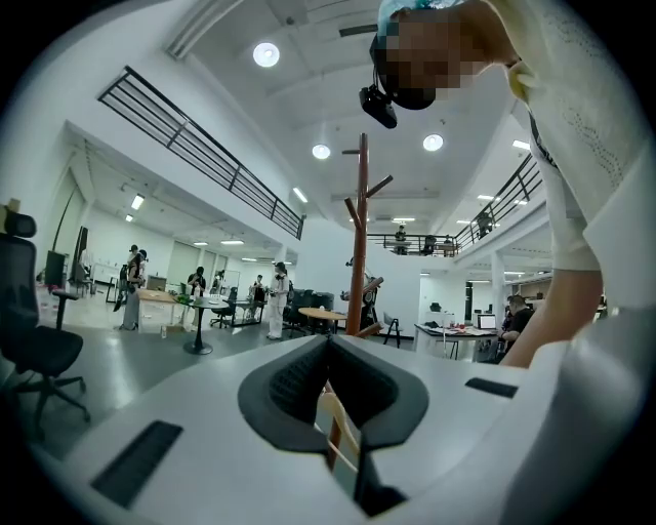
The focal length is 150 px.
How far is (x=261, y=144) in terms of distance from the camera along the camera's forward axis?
13.455ft

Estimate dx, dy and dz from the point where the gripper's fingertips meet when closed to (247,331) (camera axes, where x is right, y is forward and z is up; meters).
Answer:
(-1.986, 3.265, -1.673)

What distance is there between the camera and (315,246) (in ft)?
19.677

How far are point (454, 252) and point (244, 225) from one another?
27.035 ft

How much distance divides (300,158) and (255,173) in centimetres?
246.6

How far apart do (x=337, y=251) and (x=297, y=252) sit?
1.652 meters

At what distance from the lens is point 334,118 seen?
3.865 metres

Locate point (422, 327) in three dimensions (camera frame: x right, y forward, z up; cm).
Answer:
(137.0, 194.2, -95.6)

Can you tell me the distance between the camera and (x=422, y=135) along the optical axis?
3.783 meters

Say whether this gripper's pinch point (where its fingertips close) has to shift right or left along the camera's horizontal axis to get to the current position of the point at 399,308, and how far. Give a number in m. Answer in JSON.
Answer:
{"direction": "right", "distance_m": 2.178}

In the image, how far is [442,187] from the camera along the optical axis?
5.660m

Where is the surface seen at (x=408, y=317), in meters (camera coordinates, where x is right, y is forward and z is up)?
(2.450, 4.272, -1.703)

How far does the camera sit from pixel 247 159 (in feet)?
11.850

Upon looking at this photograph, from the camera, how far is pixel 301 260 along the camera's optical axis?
604.9 centimetres

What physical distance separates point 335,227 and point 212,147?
4636 mm

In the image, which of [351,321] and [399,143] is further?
[399,143]

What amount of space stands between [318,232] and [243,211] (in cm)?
315.5

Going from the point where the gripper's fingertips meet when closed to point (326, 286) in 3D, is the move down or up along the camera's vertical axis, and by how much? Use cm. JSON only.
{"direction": "down", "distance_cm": 81.9}

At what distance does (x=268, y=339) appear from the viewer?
3.104 meters

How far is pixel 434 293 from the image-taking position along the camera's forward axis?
20.423 ft

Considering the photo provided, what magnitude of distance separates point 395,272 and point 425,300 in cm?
312.7

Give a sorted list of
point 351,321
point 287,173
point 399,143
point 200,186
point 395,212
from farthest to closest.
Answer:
point 395,212 → point 287,173 → point 399,143 → point 200,186 → point 351,321

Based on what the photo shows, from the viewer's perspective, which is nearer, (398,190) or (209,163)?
(209,163)

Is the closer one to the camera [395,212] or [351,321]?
[351,321]

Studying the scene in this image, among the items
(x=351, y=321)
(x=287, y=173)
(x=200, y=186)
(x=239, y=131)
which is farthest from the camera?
(x=287, y=173)

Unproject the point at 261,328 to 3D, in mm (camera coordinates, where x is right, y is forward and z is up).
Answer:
(-1819, 3885, -1848)

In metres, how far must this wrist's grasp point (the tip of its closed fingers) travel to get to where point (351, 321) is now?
0.279
